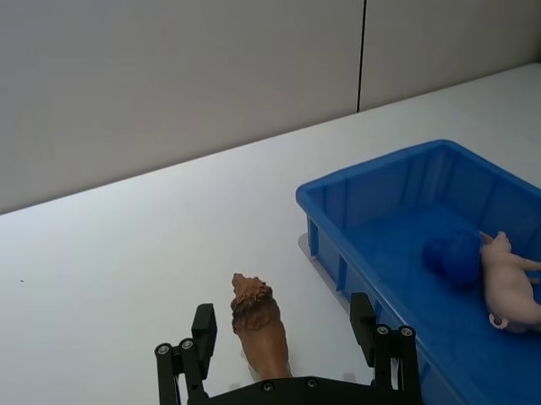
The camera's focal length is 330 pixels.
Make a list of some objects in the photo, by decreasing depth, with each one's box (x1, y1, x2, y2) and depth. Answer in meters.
- blue plastic bin: [297, 141, 541, 405], 0.344 m
- pink pig figurine: [481, 232, 541, 332], 0.231 m
- brown lion figurine: [231, 273, 292, 380], 0.205 m

